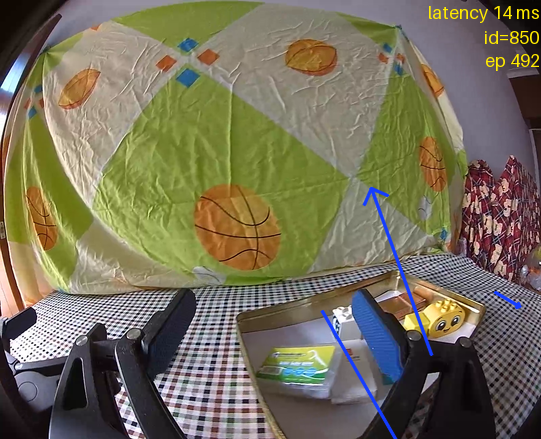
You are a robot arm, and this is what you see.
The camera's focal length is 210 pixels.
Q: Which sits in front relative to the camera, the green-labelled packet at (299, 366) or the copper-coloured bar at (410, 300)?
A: Looking at the green-labelled packet at (299, 366) and the copper-coloured bar at (410, 300), what sits nearer the lens is the green-labelled packet.
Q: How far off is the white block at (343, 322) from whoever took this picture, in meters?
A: The camera sees the white block at (343, 322) at a depth of 0.219 metres.
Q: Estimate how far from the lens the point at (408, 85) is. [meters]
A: Relative to the camera, the point at (408, 85) sits at a depth of 0.396 metres.
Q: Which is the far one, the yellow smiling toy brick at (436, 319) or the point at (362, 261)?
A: Between the yellow smiling toy brick at (436, 319) and the point at (362, 261), the greater distance from the camera belongs to the point at (362, 261).
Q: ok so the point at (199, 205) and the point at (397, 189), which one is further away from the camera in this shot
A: Between the point at (199, 205) and the point at (397, 189), the one lying at greater depth is the point at (397, 189).
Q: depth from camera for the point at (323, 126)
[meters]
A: The point at (323, 126) sits 0.373 metres from the camera.
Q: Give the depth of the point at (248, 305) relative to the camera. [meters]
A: From where the picture was taken, the point at (248, 305) is about 0.350 metres away.
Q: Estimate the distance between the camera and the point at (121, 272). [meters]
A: The scene depth at the point at (121, 272) is 0.357 metres.
